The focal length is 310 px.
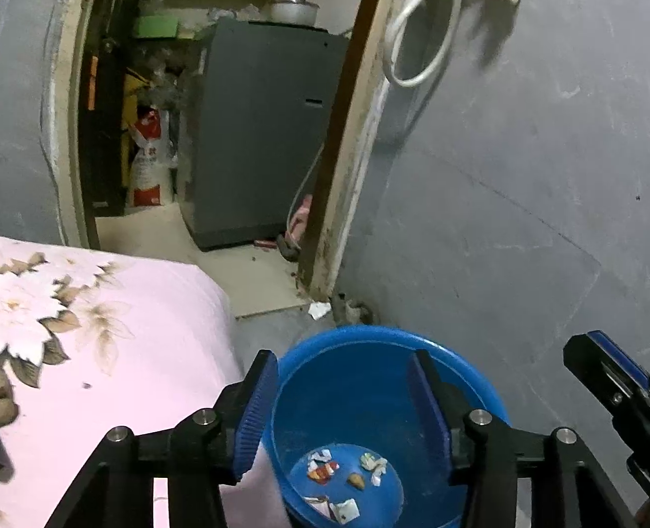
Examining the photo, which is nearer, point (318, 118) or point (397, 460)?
point (397, 460)

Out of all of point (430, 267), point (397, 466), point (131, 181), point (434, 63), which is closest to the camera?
point (397, 466)

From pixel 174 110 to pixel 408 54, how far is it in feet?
3.739

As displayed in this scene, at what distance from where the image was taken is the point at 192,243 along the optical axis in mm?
1174

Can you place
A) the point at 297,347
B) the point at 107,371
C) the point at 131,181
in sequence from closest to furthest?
the point at 107,371
the point at 297,347
the point at 131,181

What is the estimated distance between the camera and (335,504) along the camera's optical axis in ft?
1.230

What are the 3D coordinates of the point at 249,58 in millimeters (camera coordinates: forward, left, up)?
(785, 243, 642)

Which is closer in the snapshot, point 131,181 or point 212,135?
point 212,135

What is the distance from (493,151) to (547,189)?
14.5 centimetres

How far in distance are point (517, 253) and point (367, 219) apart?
463 millimetres

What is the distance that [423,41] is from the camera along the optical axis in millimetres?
607

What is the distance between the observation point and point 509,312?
555mm

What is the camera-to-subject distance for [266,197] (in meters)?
1.125

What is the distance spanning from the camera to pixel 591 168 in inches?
14.39

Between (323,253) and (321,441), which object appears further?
(323,253)

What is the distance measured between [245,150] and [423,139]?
0.585 metres

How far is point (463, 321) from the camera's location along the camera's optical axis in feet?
2.186

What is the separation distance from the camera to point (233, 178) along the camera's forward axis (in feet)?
3.324

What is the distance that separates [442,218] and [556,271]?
0.306 meters

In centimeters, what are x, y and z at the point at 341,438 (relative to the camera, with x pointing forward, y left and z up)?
(46.8, -2.5, -29.8)

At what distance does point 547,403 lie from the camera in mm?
465

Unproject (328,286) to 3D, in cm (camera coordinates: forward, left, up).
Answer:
(100.3, -1.1, -7.2)

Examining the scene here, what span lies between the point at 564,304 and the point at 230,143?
1.017m
